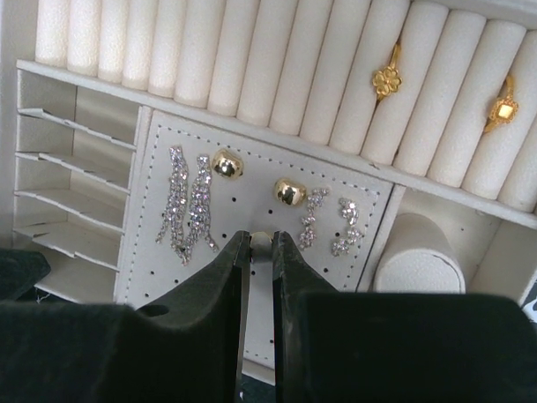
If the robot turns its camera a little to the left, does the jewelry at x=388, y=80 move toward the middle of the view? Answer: no
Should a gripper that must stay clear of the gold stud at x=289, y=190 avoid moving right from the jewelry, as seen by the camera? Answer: no
